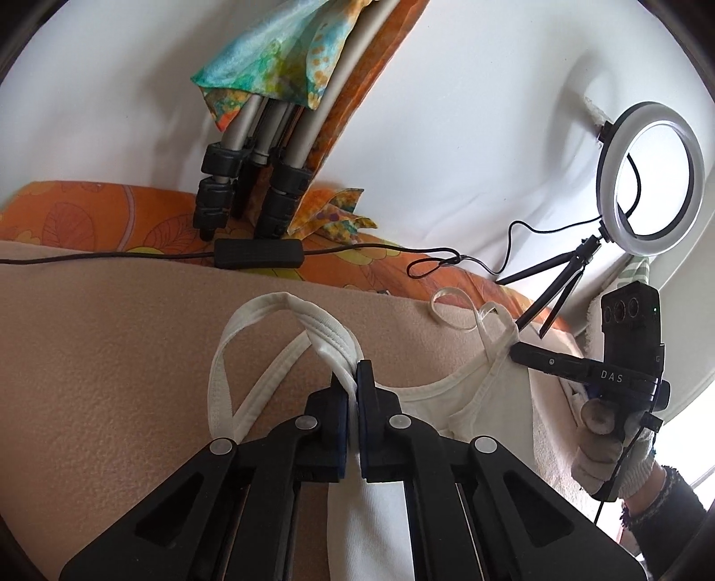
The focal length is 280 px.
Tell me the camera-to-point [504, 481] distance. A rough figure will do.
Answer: I'd estimate 5 cm.
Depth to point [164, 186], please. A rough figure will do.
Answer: That's 20 cm.
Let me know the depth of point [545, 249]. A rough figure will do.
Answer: Maybe 41 cm.
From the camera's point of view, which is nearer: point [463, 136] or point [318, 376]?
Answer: Closer: point [318, 376]
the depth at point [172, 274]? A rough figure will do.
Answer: Depth: 15 cm.
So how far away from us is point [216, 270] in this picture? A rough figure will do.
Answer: 17 cm or so.
